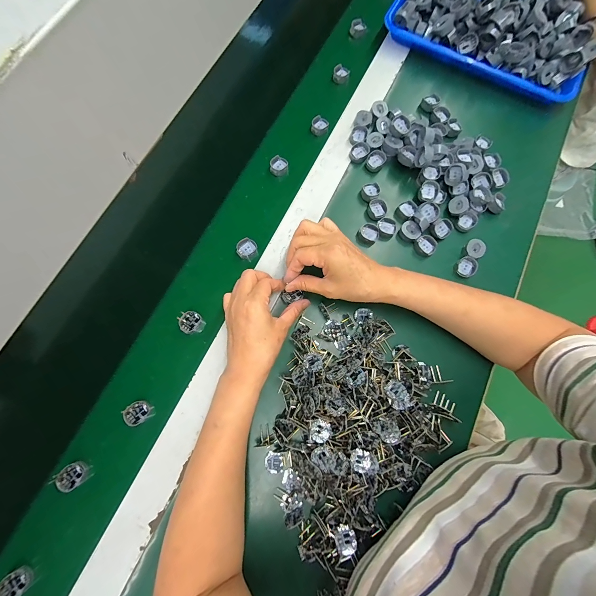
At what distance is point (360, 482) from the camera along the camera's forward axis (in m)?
0.317

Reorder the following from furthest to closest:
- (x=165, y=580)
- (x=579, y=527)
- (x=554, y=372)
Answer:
(x=554, y=372)
(x=165, y=580)
(x=579, y=527)

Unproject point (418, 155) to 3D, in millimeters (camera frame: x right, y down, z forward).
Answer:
(175, -207, 407)

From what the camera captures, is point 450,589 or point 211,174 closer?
point 450,589

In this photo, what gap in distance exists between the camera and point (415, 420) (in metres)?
0.337

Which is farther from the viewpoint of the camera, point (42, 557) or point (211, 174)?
point (211, 174)

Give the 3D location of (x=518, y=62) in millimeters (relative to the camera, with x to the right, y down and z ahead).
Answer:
(348, -371, 441)

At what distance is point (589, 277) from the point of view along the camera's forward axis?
115.4 cm

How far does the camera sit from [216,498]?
0.867 feet

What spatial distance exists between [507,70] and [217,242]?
542 millimetres

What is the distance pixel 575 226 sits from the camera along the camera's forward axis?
47.60 inches

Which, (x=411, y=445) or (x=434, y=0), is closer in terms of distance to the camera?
(x=411, y=445)

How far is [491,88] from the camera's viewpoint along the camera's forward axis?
47.0cm

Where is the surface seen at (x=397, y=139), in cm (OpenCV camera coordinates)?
(14.9, -23.7, 41.8)

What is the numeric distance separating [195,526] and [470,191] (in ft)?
1.740

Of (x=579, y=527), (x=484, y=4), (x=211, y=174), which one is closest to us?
(x=579, y=527)

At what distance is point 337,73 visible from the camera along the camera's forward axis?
476 mm

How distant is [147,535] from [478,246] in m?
0.546

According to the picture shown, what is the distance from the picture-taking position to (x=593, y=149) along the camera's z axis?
635 millimetres

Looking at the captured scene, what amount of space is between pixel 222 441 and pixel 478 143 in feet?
1.805

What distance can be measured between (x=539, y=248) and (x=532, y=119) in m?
0.974

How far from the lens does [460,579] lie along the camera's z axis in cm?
21.3

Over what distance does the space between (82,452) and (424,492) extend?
0.398 meters
